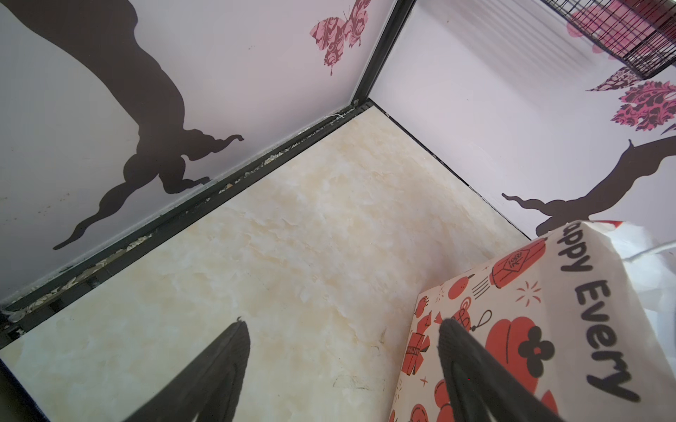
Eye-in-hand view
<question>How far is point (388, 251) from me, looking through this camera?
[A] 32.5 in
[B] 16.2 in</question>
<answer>[B] 16.2 in</answer>
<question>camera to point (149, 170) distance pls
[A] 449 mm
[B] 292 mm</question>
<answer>[B] 292 mm</answer>
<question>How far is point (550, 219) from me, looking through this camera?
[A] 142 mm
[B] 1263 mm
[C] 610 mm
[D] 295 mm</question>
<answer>[C] 610 mm</answer>
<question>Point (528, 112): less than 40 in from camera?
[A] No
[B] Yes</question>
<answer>[B] Yes</answer>
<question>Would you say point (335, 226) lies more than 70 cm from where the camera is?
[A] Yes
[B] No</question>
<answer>[B] No</answer>
